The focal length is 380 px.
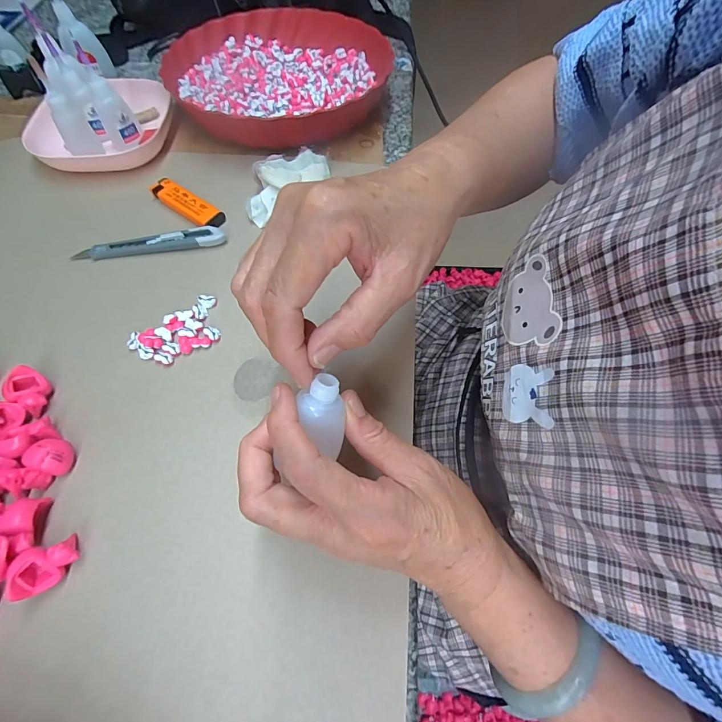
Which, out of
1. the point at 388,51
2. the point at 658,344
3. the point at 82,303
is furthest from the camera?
the point at 388,51

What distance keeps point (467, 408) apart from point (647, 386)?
182mm

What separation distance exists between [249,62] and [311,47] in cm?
8.8

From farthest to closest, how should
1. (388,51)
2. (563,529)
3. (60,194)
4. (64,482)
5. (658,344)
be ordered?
(388,51) → (60,194) → (64,482) → (563,529) → (658,344)

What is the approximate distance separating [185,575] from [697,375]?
271 millimetres

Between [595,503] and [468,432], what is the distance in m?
0.158

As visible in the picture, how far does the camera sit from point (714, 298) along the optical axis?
124 mm

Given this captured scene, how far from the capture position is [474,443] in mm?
311

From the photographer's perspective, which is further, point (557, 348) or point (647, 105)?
point (647, 105)

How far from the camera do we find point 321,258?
0.152 meters

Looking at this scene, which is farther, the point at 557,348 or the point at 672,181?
the point at 557,348

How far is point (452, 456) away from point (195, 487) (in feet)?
0.651

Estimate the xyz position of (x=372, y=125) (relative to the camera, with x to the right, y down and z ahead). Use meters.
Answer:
(0.014, -0.273, 0.438)

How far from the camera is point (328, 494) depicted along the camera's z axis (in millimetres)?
162

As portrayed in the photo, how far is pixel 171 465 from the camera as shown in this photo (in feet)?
0.838

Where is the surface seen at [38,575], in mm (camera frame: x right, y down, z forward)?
(-187, 124, 218)

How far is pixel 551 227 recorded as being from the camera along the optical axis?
0.215m

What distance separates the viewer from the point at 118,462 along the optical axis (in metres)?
0.256

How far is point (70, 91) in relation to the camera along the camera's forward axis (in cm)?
37.5

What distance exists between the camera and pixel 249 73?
462mm

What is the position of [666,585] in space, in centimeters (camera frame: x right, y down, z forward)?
(11.3, 8.3, 14.0)

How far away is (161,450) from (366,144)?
0.375 meters

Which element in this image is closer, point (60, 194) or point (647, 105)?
point (647, 105)
